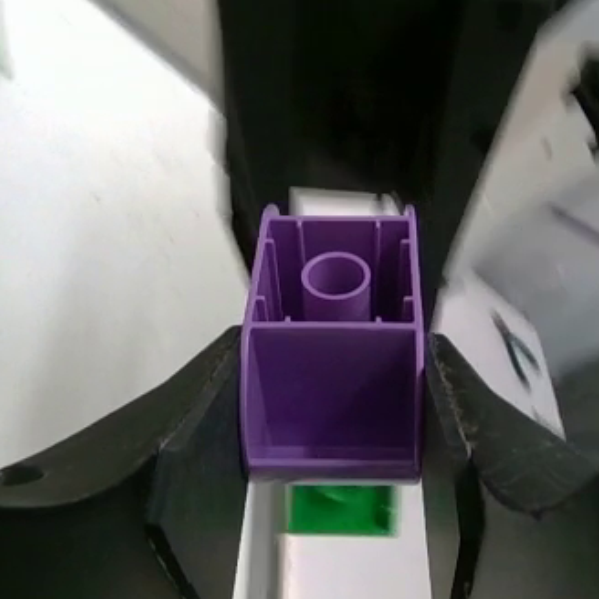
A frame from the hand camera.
Operator: With a gradient filter shading the lower part of the frame, which of the purple lego seen at (333, 331) or the green lego seen at (322, 510) receives heavier shading?
Robot: the green lego
Operator: Does `assert z(the purple lego seen at (333, 331)) <= z(the green lego seen at (322, 510))` pass, with z the distance along the camera's optical axis?
Robot: yes
